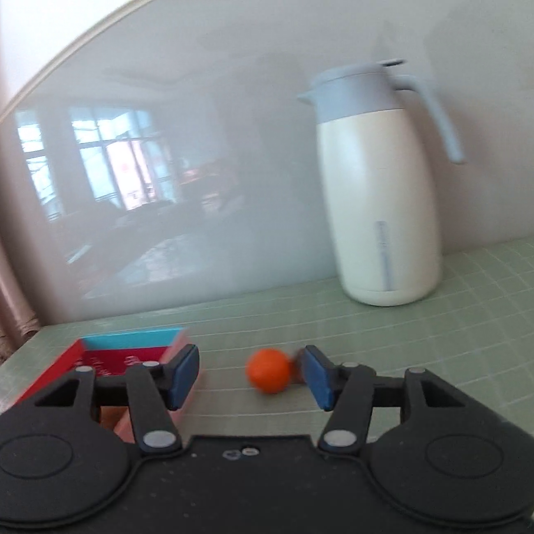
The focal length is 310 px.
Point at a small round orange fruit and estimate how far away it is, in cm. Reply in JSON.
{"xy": [268, 369], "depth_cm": 24.4}
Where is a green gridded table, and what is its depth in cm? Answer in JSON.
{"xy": [483, 329], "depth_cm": 22.6}
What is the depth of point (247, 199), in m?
0.439
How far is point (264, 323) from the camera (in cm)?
37.2
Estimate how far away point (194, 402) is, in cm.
27.3
